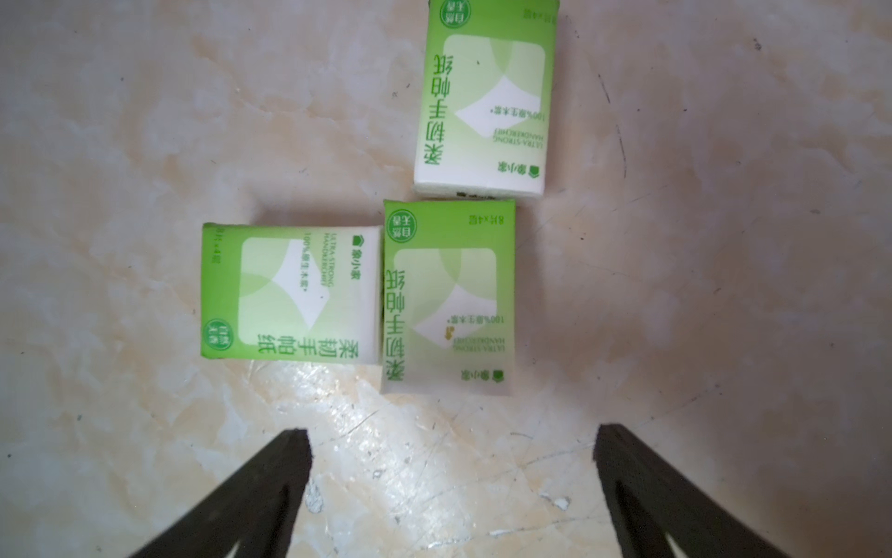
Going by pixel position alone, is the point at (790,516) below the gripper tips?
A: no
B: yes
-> B
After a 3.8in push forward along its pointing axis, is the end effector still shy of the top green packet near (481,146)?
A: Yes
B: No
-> B
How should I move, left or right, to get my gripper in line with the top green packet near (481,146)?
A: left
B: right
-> B
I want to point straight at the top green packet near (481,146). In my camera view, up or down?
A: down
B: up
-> B
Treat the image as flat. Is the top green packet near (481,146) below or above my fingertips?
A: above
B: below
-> A
